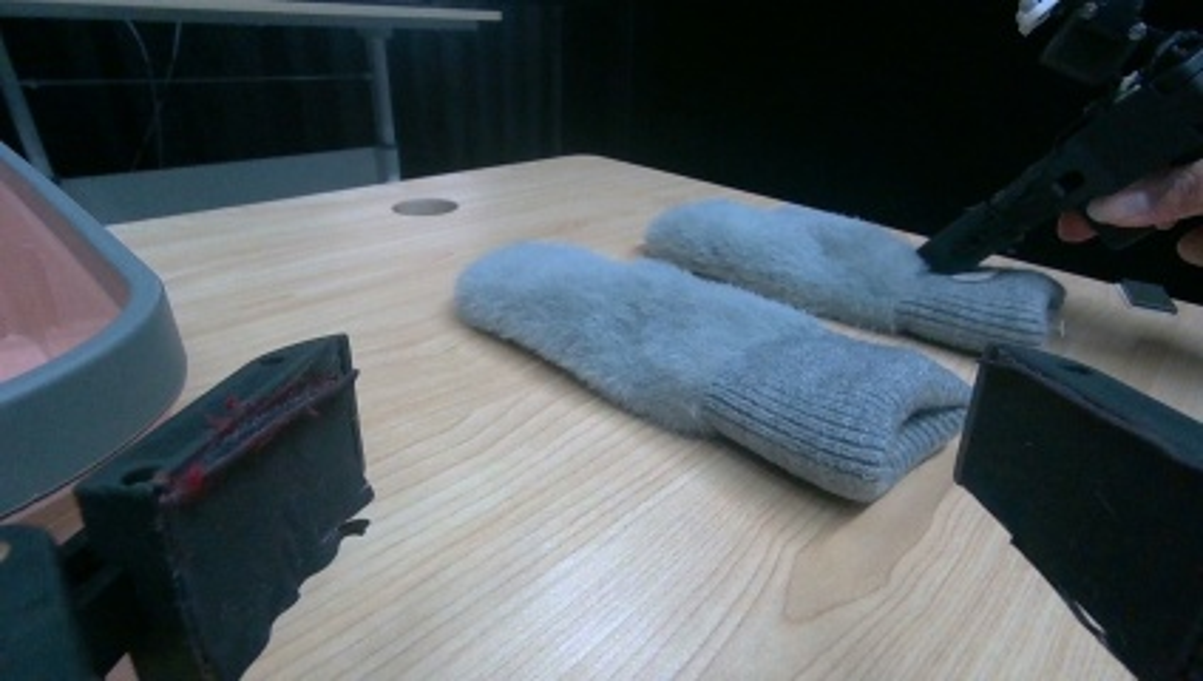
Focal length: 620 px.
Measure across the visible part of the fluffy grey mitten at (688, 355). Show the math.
True span: about 21.2 cm
Edges: (463, 274), (941, 446)
Apparent span = sqrt((941 - 463)^2 + (446 - 274)^2) = 508 px
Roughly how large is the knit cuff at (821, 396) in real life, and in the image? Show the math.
True span: about 7.2 cm
Edges: (744, 358), (934, 453)
Apparent span = sqrt((934 - 744)^2 + (453 - 358)^2) = 212 px
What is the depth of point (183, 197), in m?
1.106
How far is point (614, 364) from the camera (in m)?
0.244
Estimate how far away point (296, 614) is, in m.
0.151
